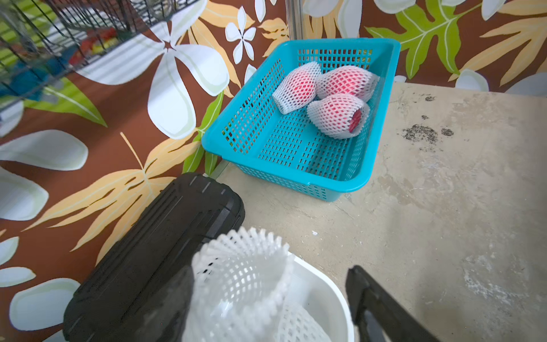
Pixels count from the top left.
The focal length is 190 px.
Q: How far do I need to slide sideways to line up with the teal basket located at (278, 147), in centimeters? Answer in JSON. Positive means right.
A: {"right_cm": 1.3}
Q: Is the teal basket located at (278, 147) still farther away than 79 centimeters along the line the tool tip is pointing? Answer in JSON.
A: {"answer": false}
